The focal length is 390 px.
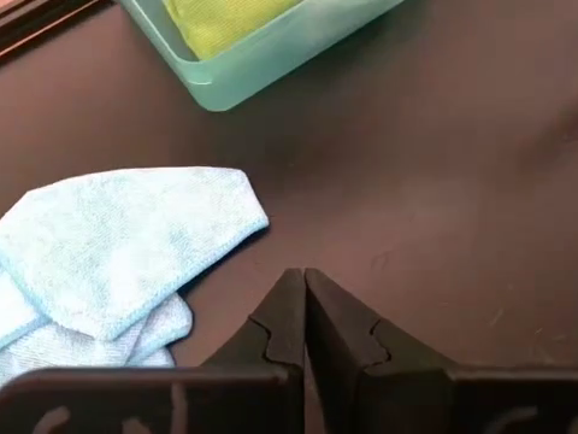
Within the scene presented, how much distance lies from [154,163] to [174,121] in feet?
0.125

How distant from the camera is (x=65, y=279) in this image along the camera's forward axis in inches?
9.05

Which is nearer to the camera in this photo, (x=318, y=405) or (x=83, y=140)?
(x=318, y=405)

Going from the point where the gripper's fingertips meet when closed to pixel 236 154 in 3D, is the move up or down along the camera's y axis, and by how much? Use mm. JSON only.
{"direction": "up", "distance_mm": 66}

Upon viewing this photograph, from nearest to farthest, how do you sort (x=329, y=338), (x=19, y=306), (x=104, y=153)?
(x=329, y=338) → (x=19, y=306) → (x=104, y=153)

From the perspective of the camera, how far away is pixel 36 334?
223 millimetres

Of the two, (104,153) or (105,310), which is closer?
(105,310)

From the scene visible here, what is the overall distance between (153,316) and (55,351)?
59 mm

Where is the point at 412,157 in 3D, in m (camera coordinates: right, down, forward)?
(0.089, -0.043, 0.289)

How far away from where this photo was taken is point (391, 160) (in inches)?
11.33

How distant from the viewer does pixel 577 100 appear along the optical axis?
0.989 feet

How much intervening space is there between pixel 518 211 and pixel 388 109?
116 millimetres

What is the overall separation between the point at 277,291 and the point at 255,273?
174 millimetres

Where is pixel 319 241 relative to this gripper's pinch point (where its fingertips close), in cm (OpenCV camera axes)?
(1.6, -0.3, 15.8)

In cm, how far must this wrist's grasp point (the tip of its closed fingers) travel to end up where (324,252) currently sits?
15.7

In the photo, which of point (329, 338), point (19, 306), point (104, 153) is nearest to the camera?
point (329, 338)

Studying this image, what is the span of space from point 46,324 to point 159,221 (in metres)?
0.091

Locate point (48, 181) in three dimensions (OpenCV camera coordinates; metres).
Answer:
(-0.181, -0.027, 0.283)

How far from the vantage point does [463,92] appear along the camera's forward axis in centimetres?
30.6

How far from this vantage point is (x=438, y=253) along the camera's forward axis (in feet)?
0.868

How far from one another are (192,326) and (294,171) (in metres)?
0.129

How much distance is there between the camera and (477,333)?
0.811 ft

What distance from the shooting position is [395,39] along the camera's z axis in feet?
1.062

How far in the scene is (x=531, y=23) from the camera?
32.6cm

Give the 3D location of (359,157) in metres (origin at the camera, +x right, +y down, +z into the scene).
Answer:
(0.051, -0.044, 0.289)

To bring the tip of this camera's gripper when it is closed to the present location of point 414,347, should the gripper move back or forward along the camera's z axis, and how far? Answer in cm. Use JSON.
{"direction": "back", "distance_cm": 4.5}

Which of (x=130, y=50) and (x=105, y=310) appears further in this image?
(x=130, y=50)
